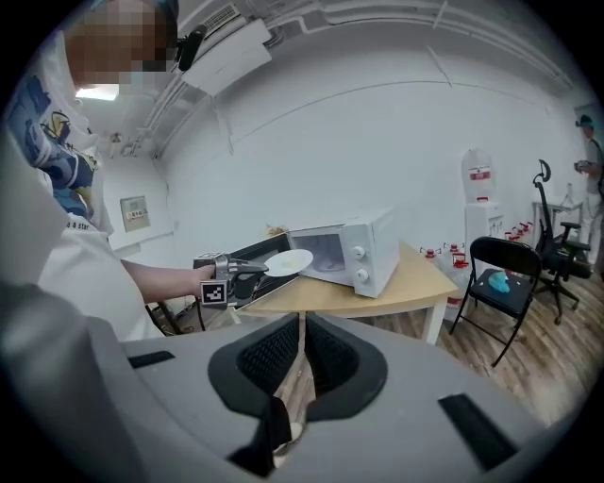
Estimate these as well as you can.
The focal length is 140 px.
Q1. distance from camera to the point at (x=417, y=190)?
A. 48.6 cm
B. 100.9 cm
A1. B

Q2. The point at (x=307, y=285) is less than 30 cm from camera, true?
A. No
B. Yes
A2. A

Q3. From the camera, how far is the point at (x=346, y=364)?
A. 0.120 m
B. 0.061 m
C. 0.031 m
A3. B

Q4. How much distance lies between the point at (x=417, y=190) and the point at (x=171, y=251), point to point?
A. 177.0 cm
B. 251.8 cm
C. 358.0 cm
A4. C

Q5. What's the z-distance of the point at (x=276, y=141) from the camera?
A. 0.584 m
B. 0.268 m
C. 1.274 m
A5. C

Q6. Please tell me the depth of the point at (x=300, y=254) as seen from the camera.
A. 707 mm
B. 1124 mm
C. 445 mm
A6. C

